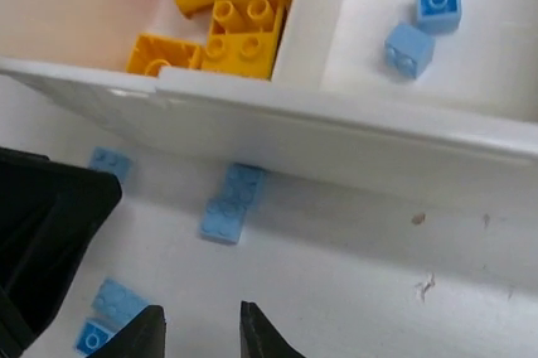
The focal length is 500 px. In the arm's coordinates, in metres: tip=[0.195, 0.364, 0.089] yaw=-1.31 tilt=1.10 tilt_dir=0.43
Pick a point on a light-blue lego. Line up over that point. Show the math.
Light-blue lego: at (408, 46)
Going straight down, the gripper lands at: (255, 326)
Gap right in the image ≈ 0.068 m
Gap up in the image ≈ 0.101 m
Image right, in the arm's axes = (cos(yaw), sin(yaw)) = (cos(-1.31), sin(-1.31)) = (0.258, -0.966)
Image up, in the arm's axes = (-sin(yaw), cos(yaw)) = (0.966, 0.258)
Move = gap right × image right + gap up × image up = 0.068 × (0.258, -0.966) + 0.101 × (0.966, 0.258) = (0.115, -0.040) m
Target = tip + move = (0.195, 0.364) + (0.115, -0.040) = (0.310, 0.324) m
Distance to move = √(0.115² + (-0.040)²) = 0.122 m
Lined up before the move (within 0.02 m)? 0.122 ≥ 0.02, so no
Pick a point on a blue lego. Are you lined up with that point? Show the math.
Blue lego: at (439, 10)
Going straight down, the gripper lands at: (255, 326)
Gap right in the image ≈ 0.081 m
Gap up in the image ≈ 0.118 m
Image right, in the arm's axes = (cos(yaw), sin(yaw)) = (cos(-1.31), sin(-1.31)) = (0.258, -0.966)
Image up, in the arm's axes = (-sin(yaw), cos(yaw)) = (0.966, 0.258)
Move = gap right × image right + gap up × image up = 0.081 × (0.258, -0.966) + 0.118 × (0.966, 0.258) = (0.135, -0.048) m
Target = tip + move = (0.195, 0.364) + (0.135, -0.048) = (0.330, 0.316) m
Distance to move = √(0.135² + (-0.048)²) = 0.143 m
Lined up (within 0.02 m)? 0.143 ≥ 0.02, so no
